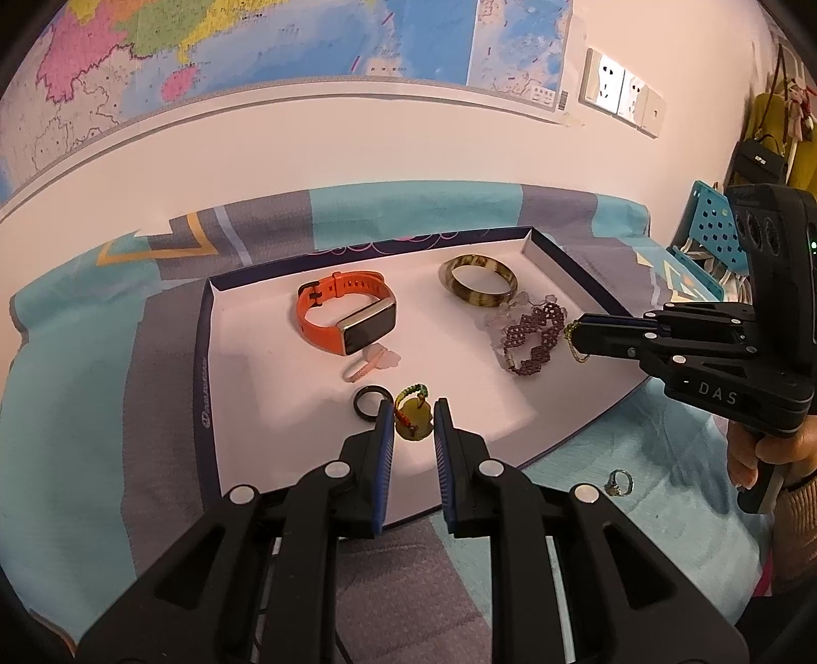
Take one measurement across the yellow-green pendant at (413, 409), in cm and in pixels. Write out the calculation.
Actual span ≈ 2.4 cm
Edges: (412, 385), (415, 441)
Span in pixels = √((415 − 412)² + (441 − 385)²) = 56 px
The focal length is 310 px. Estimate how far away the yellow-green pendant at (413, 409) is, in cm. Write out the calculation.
Depth = focal length × actual span / span in pixels = 310 × 2.4 / 56 = 13.3 cm
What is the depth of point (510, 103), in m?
0.277
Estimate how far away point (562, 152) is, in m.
0.346
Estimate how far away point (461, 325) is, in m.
0.222
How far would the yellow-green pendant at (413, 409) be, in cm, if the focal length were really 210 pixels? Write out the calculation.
Depth = focal length × actual span / span in pixels = 210 × 2.4 / 56 = 9.0 cm
